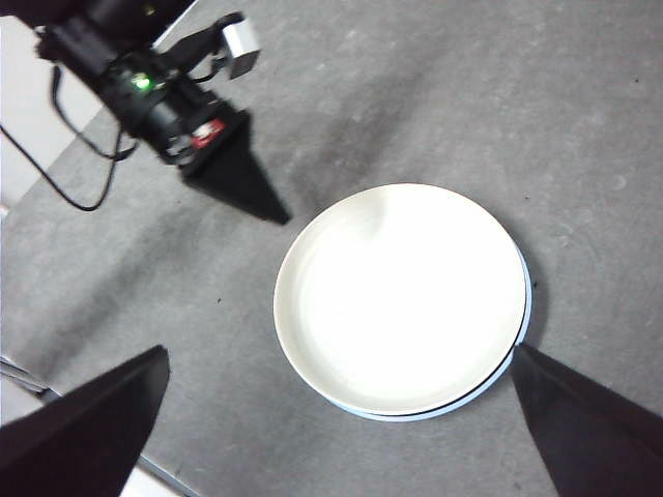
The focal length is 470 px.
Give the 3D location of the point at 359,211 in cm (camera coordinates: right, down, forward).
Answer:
(1.9, -3.4, 44.2)

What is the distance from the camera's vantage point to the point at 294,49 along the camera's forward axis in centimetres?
69.2

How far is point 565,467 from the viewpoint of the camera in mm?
98

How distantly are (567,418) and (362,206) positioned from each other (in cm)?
35.3

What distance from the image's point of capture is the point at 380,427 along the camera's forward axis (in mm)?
353

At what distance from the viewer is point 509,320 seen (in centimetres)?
34.6

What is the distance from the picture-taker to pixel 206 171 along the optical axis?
313mm

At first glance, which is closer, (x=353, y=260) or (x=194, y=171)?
(x=194, y=171)

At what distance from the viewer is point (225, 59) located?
1.145ft

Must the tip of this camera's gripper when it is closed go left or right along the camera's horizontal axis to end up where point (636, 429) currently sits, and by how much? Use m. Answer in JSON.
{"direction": "right", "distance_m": 0.049}

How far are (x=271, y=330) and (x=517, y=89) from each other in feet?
1.151

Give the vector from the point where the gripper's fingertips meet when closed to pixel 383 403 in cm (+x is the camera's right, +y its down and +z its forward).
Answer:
(3.1, 8.5, 22.0)

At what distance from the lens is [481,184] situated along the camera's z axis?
440mm

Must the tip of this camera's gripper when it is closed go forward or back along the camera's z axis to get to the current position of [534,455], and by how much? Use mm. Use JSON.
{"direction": "forward", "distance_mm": 184}

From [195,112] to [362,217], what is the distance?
0.609 feet

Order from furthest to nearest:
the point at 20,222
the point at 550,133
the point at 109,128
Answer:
the point at 109,128 > the point at 20,222 > the point at 550,133

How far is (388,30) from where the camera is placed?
2.069 ft

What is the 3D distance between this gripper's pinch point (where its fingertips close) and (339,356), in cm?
26.8

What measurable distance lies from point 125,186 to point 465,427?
54.2 centimetres

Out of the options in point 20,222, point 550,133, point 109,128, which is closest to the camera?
point 550,133

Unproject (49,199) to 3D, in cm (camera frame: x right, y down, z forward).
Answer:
(-43.7, -7.2, 70.6)

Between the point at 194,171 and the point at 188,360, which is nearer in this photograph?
the point at 194,171

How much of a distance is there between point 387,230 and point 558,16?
1.087ft

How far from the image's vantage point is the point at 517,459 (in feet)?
1.015

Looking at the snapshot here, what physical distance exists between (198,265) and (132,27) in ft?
0.863

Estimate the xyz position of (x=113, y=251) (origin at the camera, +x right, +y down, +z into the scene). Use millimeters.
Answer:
(-280, 5, 581)

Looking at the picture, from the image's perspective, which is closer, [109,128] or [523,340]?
[523,340]
